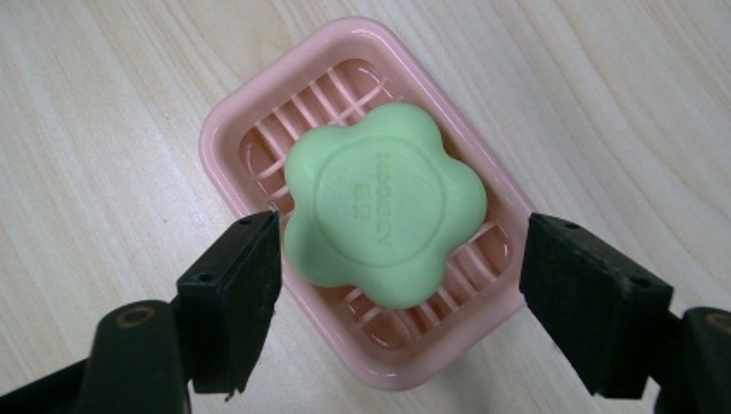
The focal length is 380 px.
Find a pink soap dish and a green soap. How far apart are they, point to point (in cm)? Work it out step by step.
Pink soap dish: at (350, 71), depth ≈ 15.8 cm
Green soap: at (392, 199), depth ≈ 11.1 cm
Offset across the image ≈ 5.6 cm
Depth offset = 15.8 - 11.1 = 4.7 cm
Straight-line distance = √(offset across the image² + depth offset²) = √(5.6² + 4.7²) = 7.3 cm
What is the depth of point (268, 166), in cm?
15.4
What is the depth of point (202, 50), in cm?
17.2
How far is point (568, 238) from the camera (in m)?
0.080
